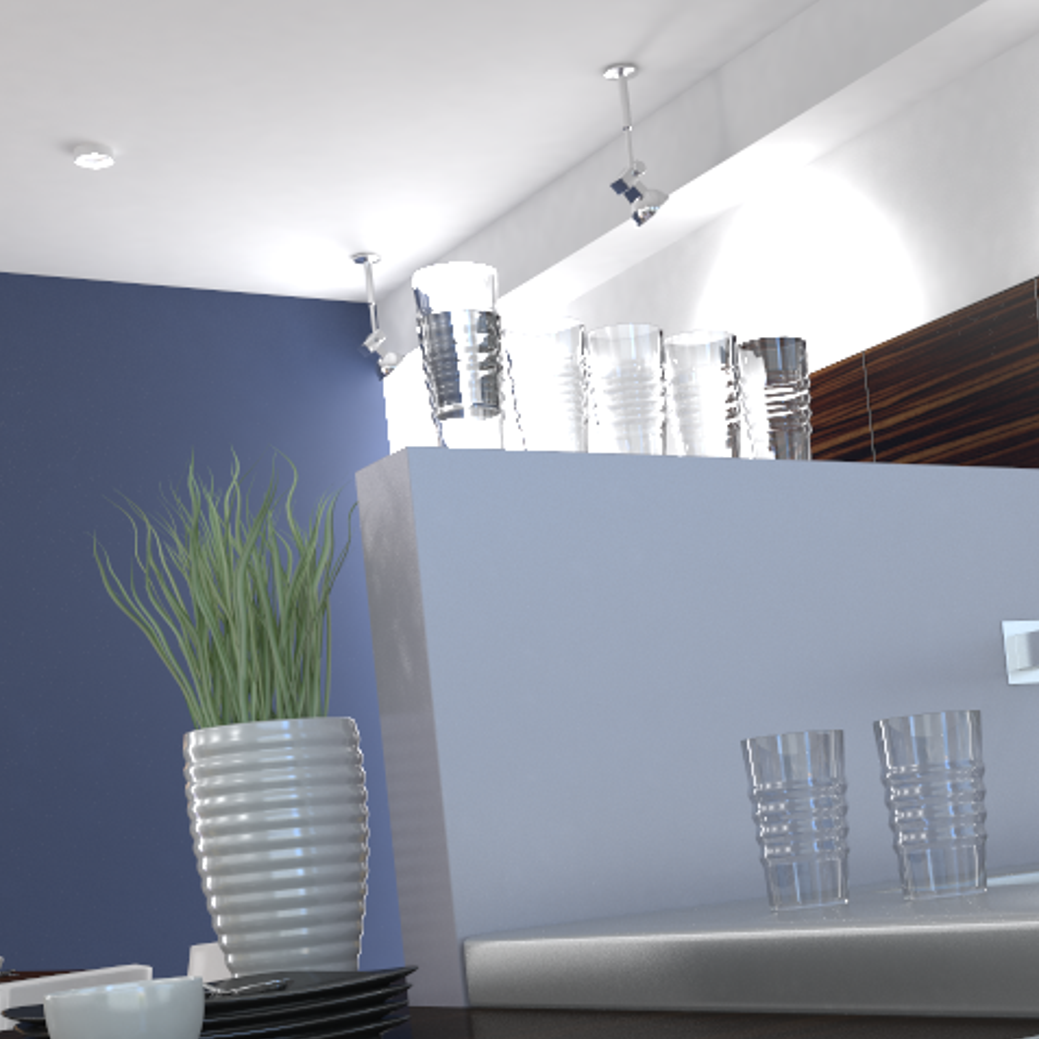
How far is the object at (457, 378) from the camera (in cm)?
161.9
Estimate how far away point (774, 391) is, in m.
1.773
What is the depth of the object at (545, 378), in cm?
166.7
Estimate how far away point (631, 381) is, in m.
1.678
